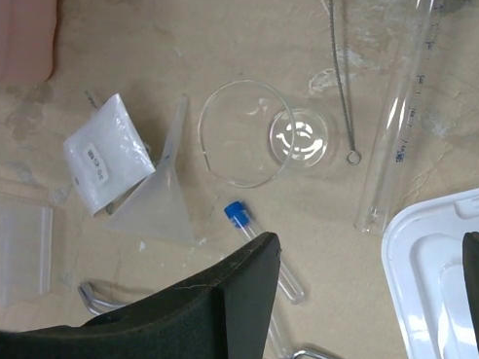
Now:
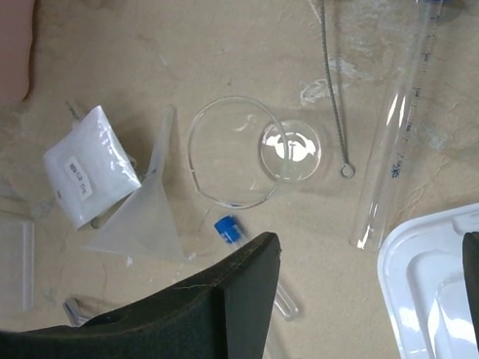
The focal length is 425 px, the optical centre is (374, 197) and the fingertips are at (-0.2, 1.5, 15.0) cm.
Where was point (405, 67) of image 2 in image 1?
[409, 57]
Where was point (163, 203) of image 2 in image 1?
[175, 189]
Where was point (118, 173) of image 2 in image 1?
[133, 159]
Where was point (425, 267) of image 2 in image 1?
[428, 250]
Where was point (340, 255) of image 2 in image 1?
[345, 239]
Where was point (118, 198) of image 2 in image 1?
[132, 184]
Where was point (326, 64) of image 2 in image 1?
[334, 54]
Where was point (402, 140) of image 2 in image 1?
[405, 127]
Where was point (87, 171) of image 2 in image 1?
[104, 158]
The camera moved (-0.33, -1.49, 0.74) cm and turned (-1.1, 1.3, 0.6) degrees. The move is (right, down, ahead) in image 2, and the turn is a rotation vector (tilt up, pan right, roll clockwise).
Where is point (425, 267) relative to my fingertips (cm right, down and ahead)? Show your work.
Match in image 1: (428, 250)
Lens distortion: small
With the camera's turn undone = (428, 250) rotated by (1.1, -1.3, -0.6) degrees = (419, 241)
Parallax in y = 241 − 267 = -26 px
Pixels from centre = 241 − 197 = 44 px
Depth = (focal length × move down − pixels from centre × move ahead) / parallax = (425 × (-1.49) − 44 × 0.74) / (-26) = (-633.25 − 32.56) / (-26) = -665.81 / (-26) = 25.6 cm
Right of the camera = (x − centre x) × depth / focal length = (425 − 374) × 25.6 / 425 = 3.1 cm
Down from the camera = (y − centre y) × depth / focal length = (267 − 197) × 25.6 / 425 = 4.2 cm
From the fingertips = (right, down, depth) − fingertips = (3.1, 4.2, 25.6) − (-0.2, 1.5, 15.0) = (3.3, 2.7, 10.6) cm
Is that point where the fingertips would close? no
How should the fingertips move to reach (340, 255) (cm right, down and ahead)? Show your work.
Match in image 1: (345, 239)
Lens distortion: small
With the camera's turn undone = (345, 239) rotated by (1.1, -1.3, -0.6) degrees = (336, 231)
Parallax in y = 231 − 255 = -24 px
Pixels from centre = 231 − 197 = 34 px
Depth = (focal length × move down − pixels from centre × move ahead) / parallax = (425 × (-1.49) − 34 × 0.74) / (-24) = (-633.25 − 25.16) / (-24) = -658.41 / (-24) = 27.4 cm
Right of the camera = (x − centre x) × depth / focal length = (340 − 374) × 27.4 / 425 = -2.2 cm
Down from the camera = (y − centre y) × depth / focal length = (255 − 197) × 27.4 / 425 = 3.7 cm
From the fingertips = (right, down, depth) − fingertips = (-2.2, 3.7, 27.4) − (-0.2, 1.5, 15.0) = (-2.0, 2.2, 12.4) cm
Is that point where the fingertips would close? no
